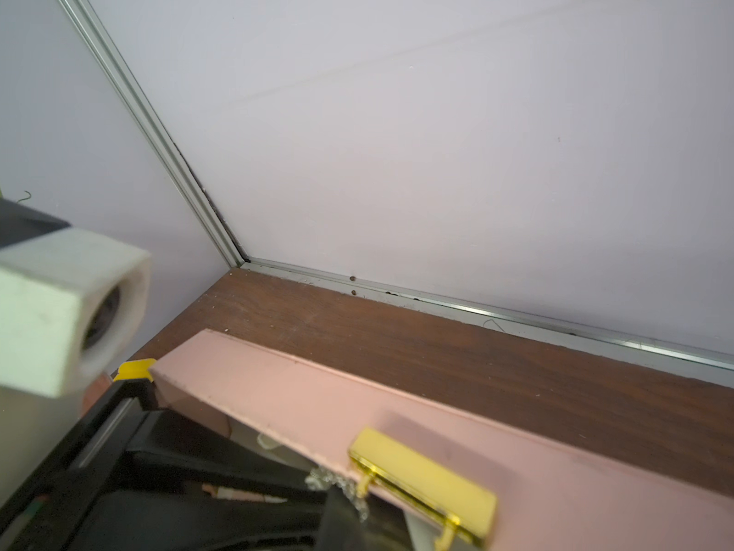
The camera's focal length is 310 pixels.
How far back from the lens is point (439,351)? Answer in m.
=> 0.400 m
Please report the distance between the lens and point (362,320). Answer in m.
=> 0.474 m
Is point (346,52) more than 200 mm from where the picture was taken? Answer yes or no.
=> yes
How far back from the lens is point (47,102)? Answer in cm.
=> 43.5 cm
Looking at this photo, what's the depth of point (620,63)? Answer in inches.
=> 9.0 in
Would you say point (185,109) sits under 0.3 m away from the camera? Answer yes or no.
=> no
